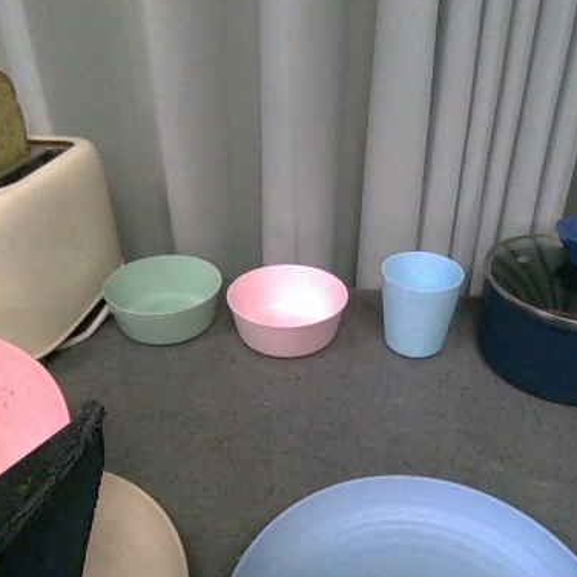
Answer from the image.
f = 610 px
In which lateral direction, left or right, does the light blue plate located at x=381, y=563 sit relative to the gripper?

right

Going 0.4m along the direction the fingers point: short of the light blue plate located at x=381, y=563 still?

No

